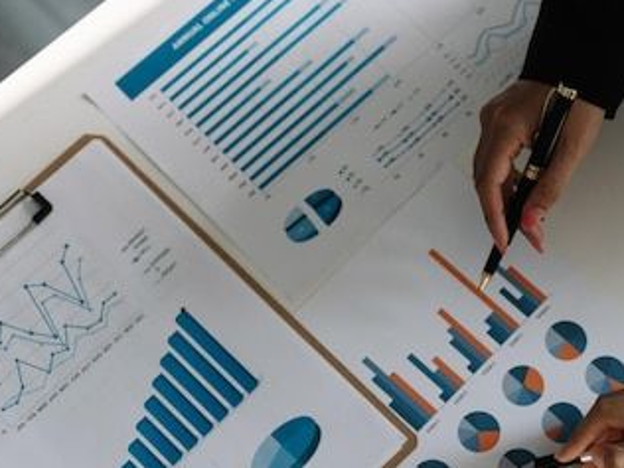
The width of the black pen at column 534, row 168 is 12 mm.
The depth of the black pen at column 534, row 168 is 1092 mm.
At full length, the black pen at column 534, row 168 measures close to 138 mm.
